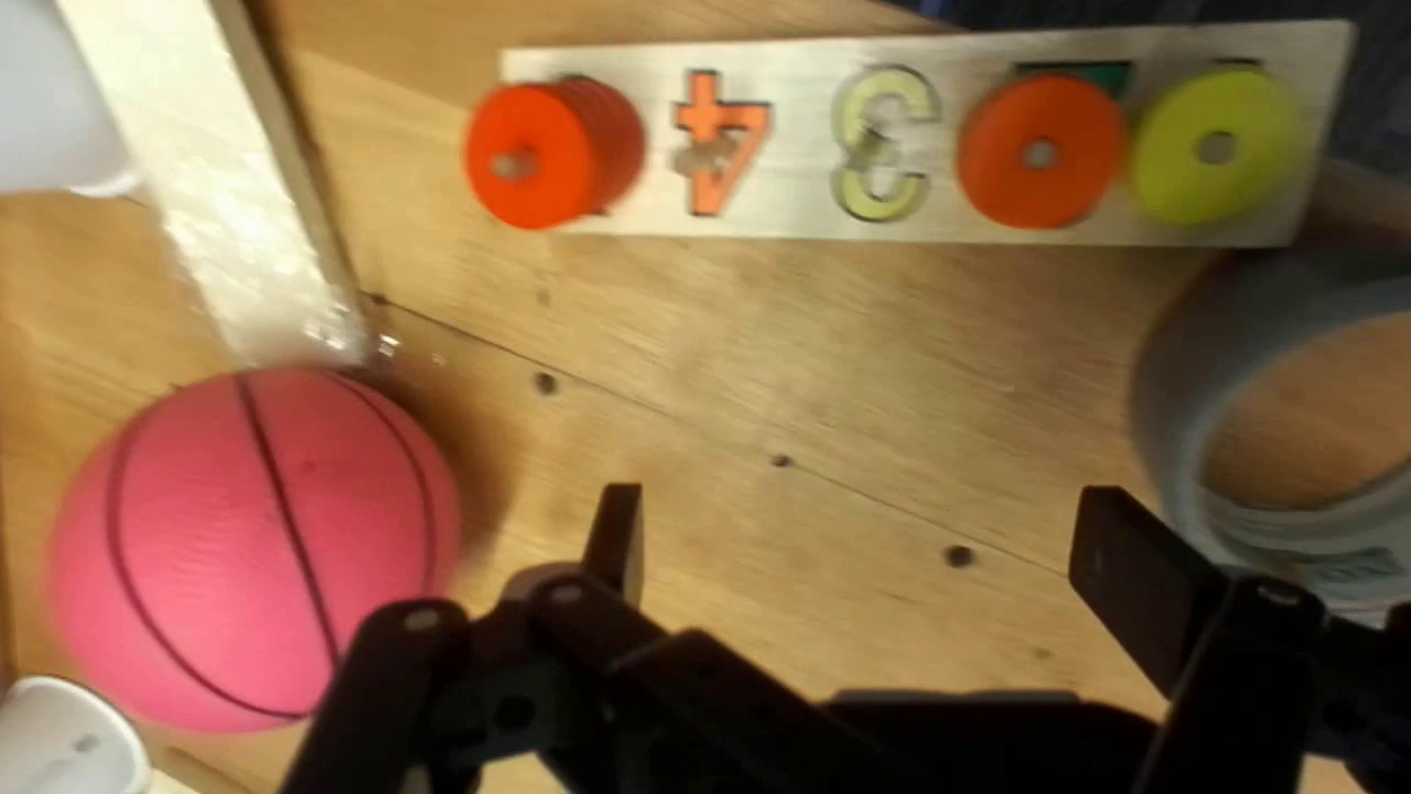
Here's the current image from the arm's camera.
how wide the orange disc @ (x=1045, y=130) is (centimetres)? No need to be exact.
about 4 cm
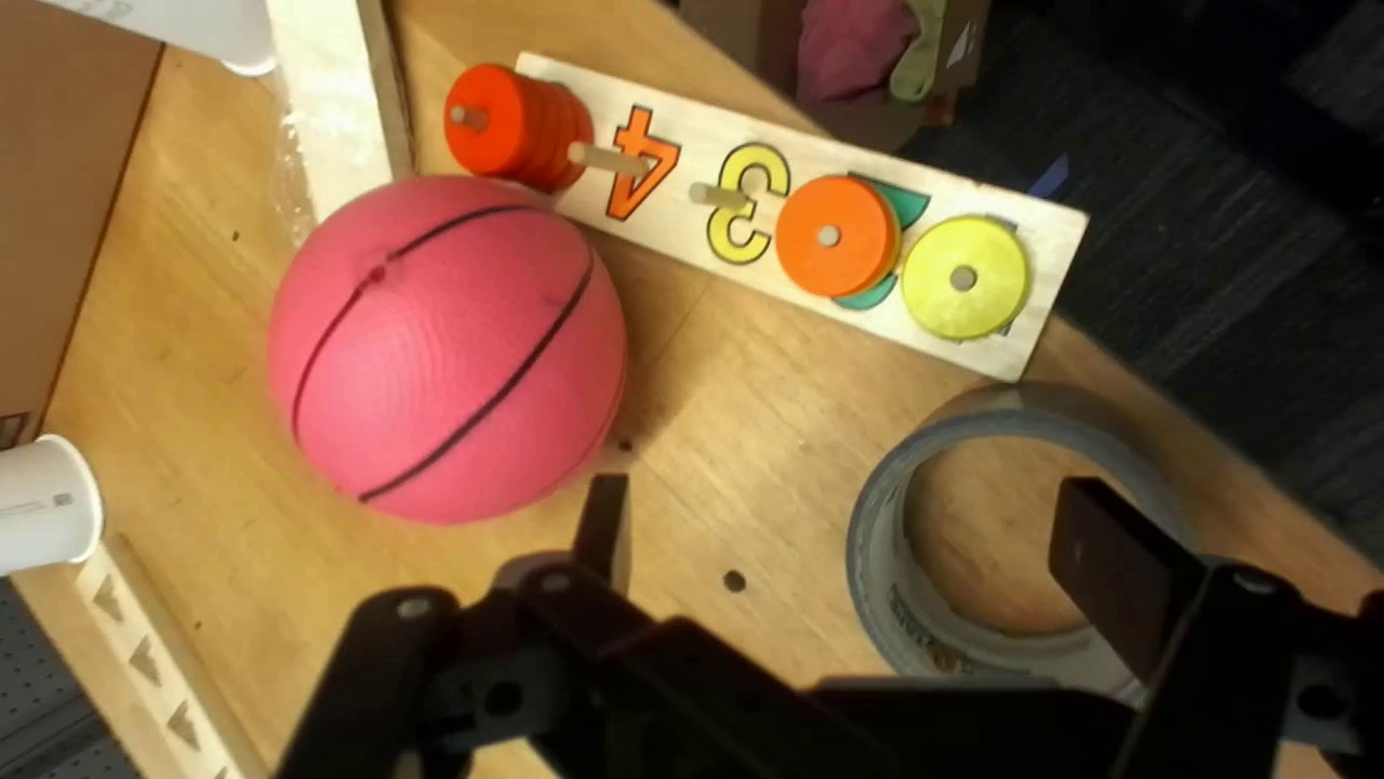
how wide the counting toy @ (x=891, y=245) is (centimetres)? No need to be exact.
about 5 cm
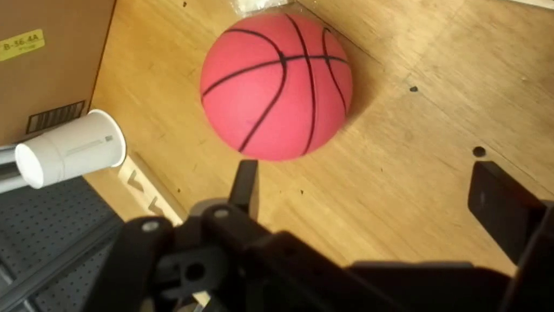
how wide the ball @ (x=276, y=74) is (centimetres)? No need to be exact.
about 11 cm
